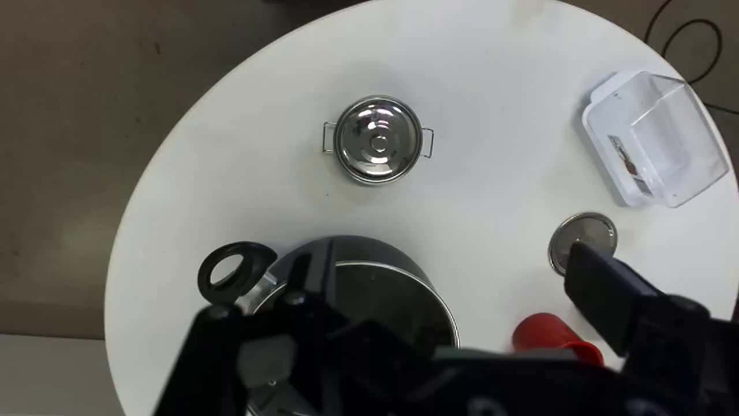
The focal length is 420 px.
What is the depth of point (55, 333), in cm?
142.4
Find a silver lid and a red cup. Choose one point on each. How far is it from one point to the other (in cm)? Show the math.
Silver lid: at (589, 227), depth ≈ 59.3 cm
Red cup: at (542, 331), depth ≈ 59.6 cm
Gap in the image plane ≈ 16.0 cm
Depth gap = 59.6 − 59.3 = 0.3 cm
Distance = √(gap in the image plane² + depth gap²) = √(16.0² + 0.3²) = 16.0 cm
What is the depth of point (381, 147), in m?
0.496
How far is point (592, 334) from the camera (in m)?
0.650
